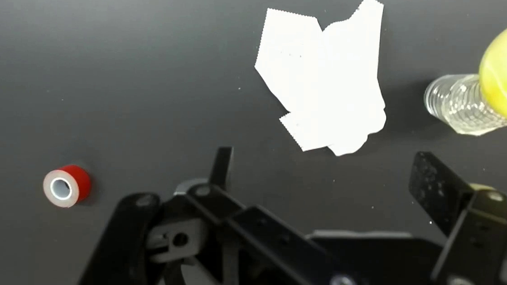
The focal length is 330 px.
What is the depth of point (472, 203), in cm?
11.1
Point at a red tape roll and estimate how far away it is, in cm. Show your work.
Location: (67, 180)
Endpoints: (57, 169), (77, 202)
Size in pixels = √((77 − 57)² + (202 − 169)²) = 39 px
Real size ≈ 5.0 cm
Distance = focal length × real size ÷ size in pixels = 330 × 5.0 ÷ 39 = 42.3 cm
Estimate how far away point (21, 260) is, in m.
0.503
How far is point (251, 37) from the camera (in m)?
0.386
